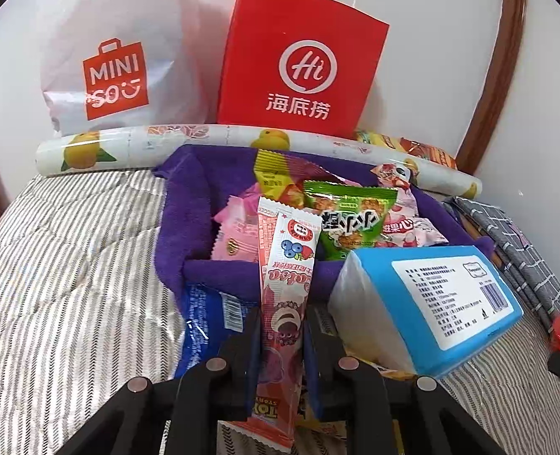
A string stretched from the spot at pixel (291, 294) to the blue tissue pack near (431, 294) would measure 3 inches.
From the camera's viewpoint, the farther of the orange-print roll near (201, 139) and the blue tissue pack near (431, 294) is the orange-print roll.
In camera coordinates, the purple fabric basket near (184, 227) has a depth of 6 inches.
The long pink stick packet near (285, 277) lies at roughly 5 inches from the camera.
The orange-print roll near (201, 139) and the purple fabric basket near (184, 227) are 7 inches apart.
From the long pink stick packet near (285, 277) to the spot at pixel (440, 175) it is 19 inches.
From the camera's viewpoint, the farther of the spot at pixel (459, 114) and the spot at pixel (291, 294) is the spot at pixel (459, 114).
